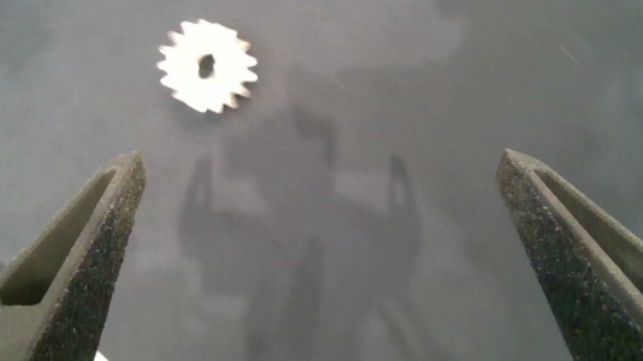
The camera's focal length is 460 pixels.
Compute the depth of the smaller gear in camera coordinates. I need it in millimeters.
Roughly 225 mm.
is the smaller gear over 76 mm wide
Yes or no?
No.
